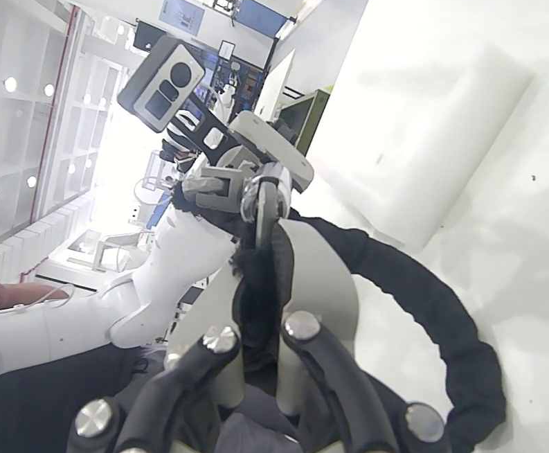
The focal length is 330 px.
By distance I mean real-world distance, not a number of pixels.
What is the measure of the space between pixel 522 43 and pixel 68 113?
633.8 cm

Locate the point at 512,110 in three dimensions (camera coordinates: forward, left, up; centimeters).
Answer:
(26.1, -18.3, 8.9)

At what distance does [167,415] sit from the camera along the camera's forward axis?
62 mm

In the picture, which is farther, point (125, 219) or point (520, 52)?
point (125, 219)

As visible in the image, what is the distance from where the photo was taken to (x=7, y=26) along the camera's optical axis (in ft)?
12.766

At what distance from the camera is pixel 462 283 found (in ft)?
0.830

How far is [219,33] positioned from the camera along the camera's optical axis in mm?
5084

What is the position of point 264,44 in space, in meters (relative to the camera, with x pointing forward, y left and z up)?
(5.389, 0.158, 2.846)

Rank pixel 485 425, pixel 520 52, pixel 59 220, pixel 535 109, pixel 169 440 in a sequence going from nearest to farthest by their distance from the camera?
pixel 169 440 < pixel 485 425 < pixel 535 109 < pixel 520 52 < pixel 59 220

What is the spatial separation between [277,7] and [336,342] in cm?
572.5

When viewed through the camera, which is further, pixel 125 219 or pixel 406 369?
pixel 125 219

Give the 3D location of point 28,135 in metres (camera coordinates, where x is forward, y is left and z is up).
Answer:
(4.724, 3.623, 1.350)

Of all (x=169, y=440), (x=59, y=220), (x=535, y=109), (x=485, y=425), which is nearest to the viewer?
(x=169, y=440)

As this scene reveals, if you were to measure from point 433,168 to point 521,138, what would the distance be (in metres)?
0.063

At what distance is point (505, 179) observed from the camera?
0.251 meters

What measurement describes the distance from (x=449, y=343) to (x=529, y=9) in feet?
0.918

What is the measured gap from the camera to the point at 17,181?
476.7cm

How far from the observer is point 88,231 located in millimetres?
5581

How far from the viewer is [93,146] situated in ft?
18.505

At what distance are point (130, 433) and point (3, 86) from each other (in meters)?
5.636

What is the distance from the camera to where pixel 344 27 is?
3153 mm

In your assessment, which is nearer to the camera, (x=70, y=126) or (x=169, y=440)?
(x=169, y=440)

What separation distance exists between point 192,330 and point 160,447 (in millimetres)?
35
